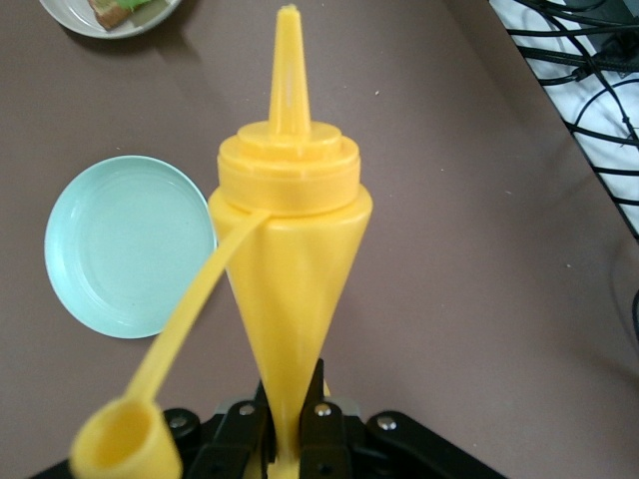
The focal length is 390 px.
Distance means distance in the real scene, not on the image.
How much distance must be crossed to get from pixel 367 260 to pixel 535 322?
0.186 metres

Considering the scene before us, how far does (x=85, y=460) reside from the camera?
7.8cm

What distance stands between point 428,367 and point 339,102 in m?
0.303

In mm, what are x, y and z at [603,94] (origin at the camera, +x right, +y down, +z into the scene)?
(294, -154, 401)

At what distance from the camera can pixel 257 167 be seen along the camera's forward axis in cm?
9.3

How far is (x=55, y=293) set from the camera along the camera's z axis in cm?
45.0

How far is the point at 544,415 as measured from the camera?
0.398 metres

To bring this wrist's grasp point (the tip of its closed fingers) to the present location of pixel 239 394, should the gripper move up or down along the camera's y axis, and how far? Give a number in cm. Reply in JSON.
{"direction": "down", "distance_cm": 11.1}

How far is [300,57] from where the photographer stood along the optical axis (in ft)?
0.322

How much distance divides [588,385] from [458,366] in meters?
0.132

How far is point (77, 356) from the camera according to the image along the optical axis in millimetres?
445

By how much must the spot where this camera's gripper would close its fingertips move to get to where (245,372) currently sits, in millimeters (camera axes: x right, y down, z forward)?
(-75, 86, 263)

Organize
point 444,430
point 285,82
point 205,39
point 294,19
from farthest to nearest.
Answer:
point 205,39 > point 444,430 > point 294,19 > point 285,82

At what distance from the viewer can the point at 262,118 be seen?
43.3cm

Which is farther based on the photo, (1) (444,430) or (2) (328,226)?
(1) (444,430)

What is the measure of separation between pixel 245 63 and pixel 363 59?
0.134 m

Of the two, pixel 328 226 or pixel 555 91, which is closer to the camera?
pixel 328 226

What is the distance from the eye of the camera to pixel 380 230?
41.8 cm

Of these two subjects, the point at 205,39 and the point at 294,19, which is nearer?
the point at 294,19

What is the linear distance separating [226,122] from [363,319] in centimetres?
26.9

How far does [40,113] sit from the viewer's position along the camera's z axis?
17.99 inches

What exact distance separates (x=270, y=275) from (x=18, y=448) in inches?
21.22

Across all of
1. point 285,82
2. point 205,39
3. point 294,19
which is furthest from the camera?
point 205,39

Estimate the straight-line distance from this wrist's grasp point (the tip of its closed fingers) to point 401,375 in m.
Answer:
0.279

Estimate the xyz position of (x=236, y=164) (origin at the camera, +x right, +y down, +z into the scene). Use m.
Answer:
(-0.021, -0.019, 0.095)

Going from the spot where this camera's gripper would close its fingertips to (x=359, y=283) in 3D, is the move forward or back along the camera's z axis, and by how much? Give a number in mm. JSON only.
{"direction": "forward", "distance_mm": 255}

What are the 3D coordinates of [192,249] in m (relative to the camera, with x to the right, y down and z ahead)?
(-0.144, 0.010, 0.426)
